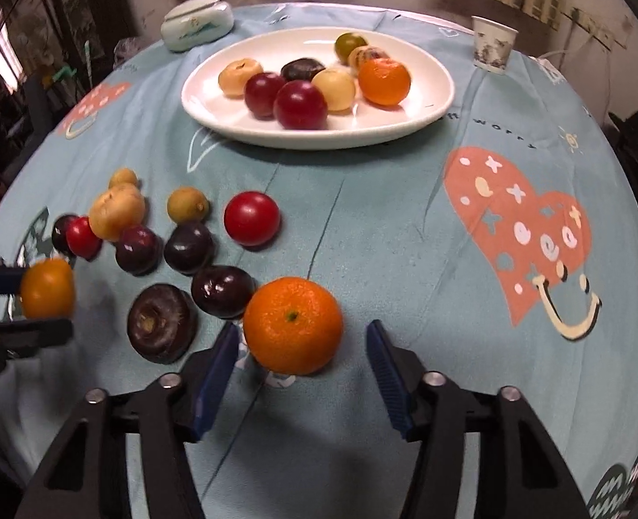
- distance from camera to the mandarin at pixel (292, 324): 10.5 centimetres
- depth of pixel (405, 375): 7.8 centimetres
- camera-to-pixel (323, 447) distance: 10.9 centimetres
- distance between pixel (368, 213) and the mandarin at pixel (292, 324): 8.7 centimetres
